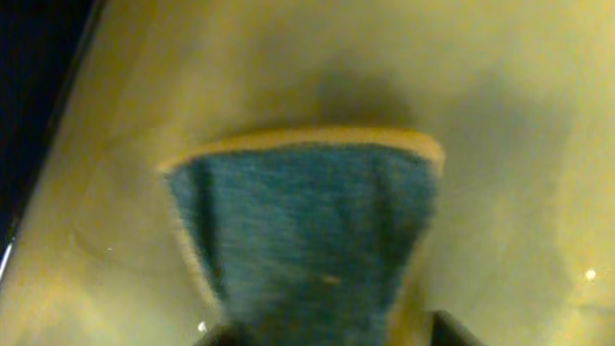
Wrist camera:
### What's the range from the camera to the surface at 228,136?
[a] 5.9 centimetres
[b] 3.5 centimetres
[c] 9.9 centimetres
[c]

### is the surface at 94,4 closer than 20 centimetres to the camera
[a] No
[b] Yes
[b]

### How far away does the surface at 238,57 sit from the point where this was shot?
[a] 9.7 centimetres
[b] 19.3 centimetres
[a]

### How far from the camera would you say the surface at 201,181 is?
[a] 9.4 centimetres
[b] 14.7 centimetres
[a]

